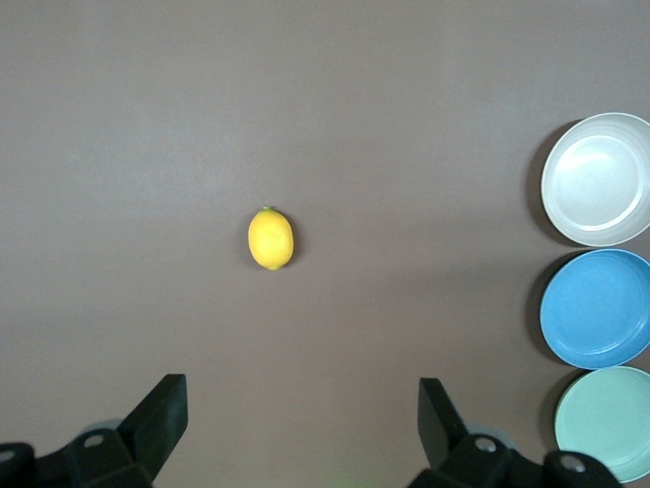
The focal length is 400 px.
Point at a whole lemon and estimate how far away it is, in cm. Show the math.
Location: (269, 229)
Endpoints: (270, 207), (270, 268)
Apparent span = 268 − 207 = 61 px
Real span ≈ 8.4 cm
Distance = focal length × real span ÷ apparent span = 400 × 8.4 ÷ 61 = 55.1 cm
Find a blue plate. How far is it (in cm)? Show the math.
Location: (594, 314)
Endpoints: (595, 250), (595, 368)
Apparent span = 368 − 250 = 118 px
Real span ≈ 18.5 cm
Distance = focal length × real span ÷ apparent span = 400 × 18.5 ÷ 118 = 62.7 cm
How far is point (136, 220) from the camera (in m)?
0.57
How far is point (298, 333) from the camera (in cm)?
60.4
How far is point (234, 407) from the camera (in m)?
0.62
